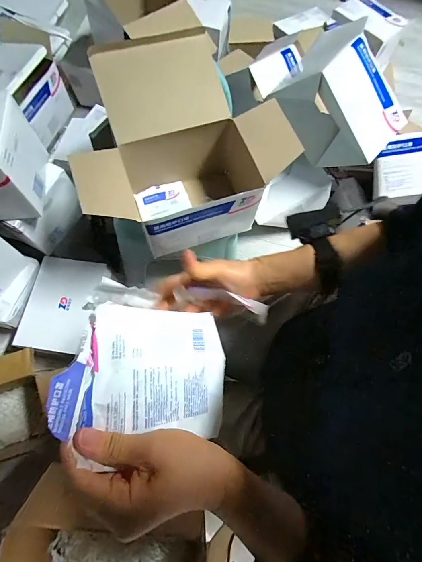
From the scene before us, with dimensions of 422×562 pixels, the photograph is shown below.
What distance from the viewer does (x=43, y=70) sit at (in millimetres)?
878

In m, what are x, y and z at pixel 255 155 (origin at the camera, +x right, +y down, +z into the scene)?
(0.089, -0.251, 0.610)

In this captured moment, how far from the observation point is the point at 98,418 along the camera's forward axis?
0.244 meters

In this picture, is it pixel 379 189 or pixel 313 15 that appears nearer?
pixel 379 189

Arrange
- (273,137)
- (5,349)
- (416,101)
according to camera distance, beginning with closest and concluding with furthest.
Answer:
1. (273,137)
2. (5,349)
3. (416,101)

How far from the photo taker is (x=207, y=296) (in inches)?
16.28

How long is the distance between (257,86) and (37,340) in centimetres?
90.5

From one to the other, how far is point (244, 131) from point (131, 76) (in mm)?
273

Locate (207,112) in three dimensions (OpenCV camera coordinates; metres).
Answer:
(-0.008, -0.401, 0.726)

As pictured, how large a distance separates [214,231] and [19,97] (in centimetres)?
69.7

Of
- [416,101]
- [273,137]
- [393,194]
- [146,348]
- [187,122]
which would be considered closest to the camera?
[146,348]

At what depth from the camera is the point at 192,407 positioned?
0.300 m

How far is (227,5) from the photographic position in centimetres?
105.7

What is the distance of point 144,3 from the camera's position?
3.322 ft

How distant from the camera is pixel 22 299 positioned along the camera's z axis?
843 mm

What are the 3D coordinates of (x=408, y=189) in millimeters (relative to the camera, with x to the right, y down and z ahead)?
(539, -249, 832)

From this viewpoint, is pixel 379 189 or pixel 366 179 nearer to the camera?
pixel 379 189

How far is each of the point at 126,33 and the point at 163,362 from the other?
98.8cm

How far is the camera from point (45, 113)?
94.1 centimetres

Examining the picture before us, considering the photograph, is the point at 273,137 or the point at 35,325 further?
the point at 35,325

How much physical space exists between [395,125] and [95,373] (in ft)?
3.145

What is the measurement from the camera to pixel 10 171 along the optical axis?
592 mm

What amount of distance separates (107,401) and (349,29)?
1088 mm
